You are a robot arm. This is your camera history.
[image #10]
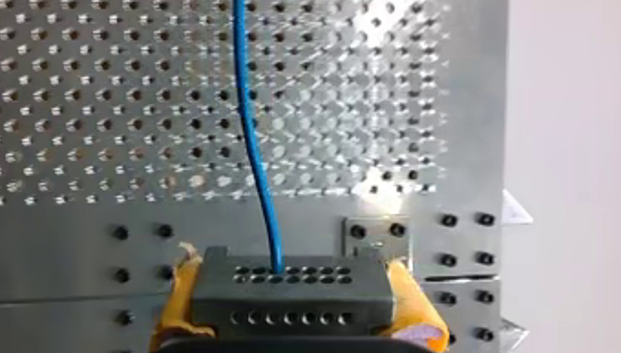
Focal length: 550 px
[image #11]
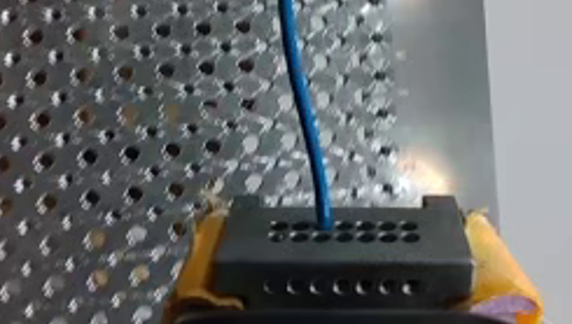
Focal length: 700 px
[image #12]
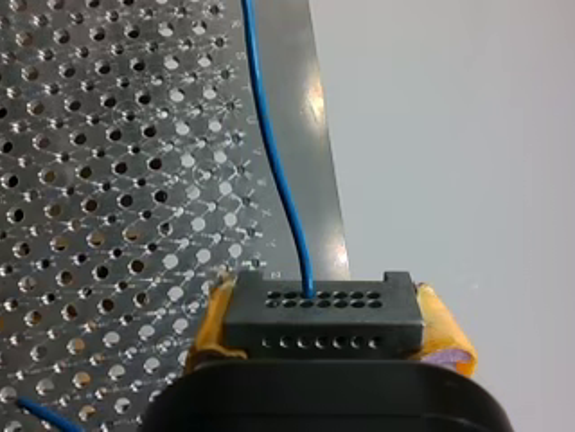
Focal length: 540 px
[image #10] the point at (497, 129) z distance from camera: 427 millimeters
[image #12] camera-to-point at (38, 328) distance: 319 millimeters
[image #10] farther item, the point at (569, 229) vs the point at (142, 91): The point at (569, 229)
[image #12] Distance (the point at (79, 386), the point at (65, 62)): 190 millimeters
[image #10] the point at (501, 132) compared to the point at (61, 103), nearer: The point at (61, 103)
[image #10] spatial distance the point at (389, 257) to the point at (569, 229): 160 millimeters
